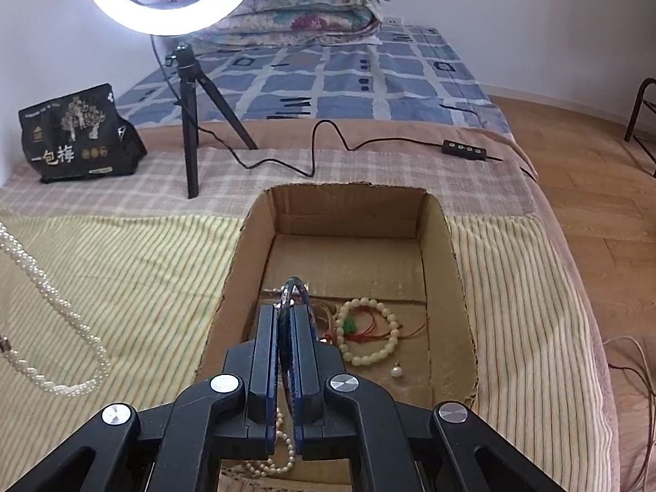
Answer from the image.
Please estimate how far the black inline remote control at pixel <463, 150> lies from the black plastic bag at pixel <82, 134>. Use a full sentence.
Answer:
The black plastic bag at pixel <82, 134> lies at a distance from the black inline remote control at pixel <463, 150> of about 59.4cm.
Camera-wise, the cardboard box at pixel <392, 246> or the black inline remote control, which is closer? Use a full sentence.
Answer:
Between the cardboard box at pixel <392, 246> and the black inline remote control, the one closer to the camera is the cardboard box.
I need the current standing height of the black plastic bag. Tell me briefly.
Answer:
The black plastic bag stands 12.9cm high.
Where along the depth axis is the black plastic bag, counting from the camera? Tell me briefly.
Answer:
The black plastic bag sits 49.3cm from the camera.
